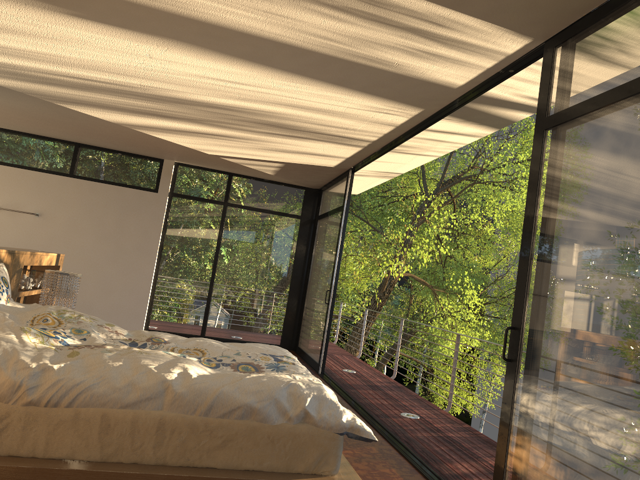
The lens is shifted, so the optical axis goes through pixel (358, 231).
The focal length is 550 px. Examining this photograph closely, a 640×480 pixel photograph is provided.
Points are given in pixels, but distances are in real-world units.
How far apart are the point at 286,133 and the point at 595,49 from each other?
2.98m

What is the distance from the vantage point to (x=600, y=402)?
2069mm

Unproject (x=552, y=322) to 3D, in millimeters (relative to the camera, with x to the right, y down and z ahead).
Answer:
(853, 400, 2429)

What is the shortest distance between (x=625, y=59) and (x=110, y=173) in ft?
23.5

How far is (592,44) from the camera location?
249 centimetres

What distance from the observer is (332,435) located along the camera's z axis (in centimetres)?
237

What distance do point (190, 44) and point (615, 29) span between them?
2060 millimetres

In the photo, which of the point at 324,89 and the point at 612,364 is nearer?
the point at 612,364

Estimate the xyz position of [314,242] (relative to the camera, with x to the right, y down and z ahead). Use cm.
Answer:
(-66, 16, 822)

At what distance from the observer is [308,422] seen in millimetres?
2366

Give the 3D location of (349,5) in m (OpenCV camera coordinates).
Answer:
(-0.04, -1.01, 2.47)

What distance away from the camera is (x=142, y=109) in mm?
4129

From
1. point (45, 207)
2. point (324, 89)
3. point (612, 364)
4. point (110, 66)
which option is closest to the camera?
point (612, 364)

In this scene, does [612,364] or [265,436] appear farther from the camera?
[265,436]

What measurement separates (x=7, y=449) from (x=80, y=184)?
626 cm

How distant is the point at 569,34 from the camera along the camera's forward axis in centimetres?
267

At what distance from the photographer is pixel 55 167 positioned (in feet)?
24.9

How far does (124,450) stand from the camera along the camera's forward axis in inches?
84.4

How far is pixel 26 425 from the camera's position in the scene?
81.0 inches

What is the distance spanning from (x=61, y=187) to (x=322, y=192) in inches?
141

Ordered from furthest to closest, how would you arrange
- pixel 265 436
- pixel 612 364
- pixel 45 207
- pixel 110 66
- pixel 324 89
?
pixel 45 207
pixel 324 89
pixel 110 66
pixel 265 436
pixel 612 364

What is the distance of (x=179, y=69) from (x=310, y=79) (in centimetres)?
79

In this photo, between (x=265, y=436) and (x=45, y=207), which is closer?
(x=265, y=436)
